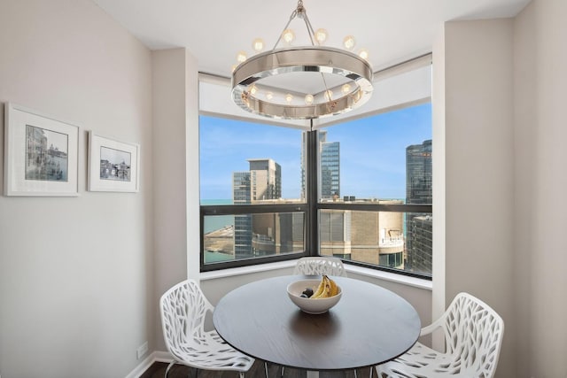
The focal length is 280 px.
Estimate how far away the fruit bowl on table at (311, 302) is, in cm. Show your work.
Endpoints: (287, 294), (342, 294)
Physical size ~ 28.4 cm
Size in the image = 342 - 287 = 55 px
Depth = focal length * physical size / size in the image = 280 * 28.4 / 55 = 144.6 cm
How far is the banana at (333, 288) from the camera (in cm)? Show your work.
Endpoints: (330, 278), (333, 296)
Physical size ~ 10.0 cm
Size in the image = sqrt((333 - 330)**2 + (296 - 278)**2) = 18 px
Depth = focal length * physical size / size in the image = 280 * 10.0 / 18 = 155.6 cm
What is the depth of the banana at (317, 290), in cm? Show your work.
Endpoints: (322, 280), (311, 298)
Physical size ~ 11.7 cm
Size in the image = sqrt((322 - 311)**2 + (298 - 280)**2) = 21 px
Depth = focal length * physical size / size in the image = 280 * 11.7 / 21 = 156.0 cm
